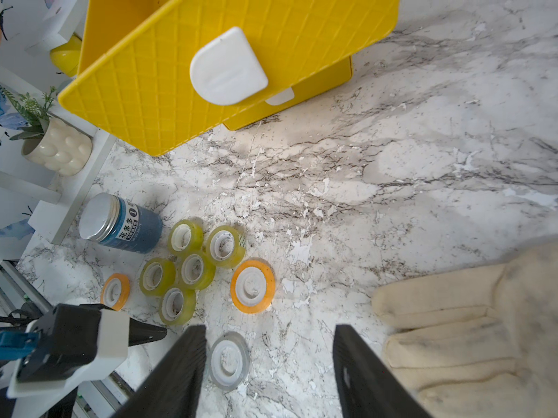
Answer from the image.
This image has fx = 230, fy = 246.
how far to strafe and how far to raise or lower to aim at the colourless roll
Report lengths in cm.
Slide 3.8 centimetres left and 16.5 centimetres down.
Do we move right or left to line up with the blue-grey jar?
Going by the photo, left.
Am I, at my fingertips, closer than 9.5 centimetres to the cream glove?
nope
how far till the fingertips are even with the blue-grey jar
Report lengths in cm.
That'd be 20.2 centimetres.
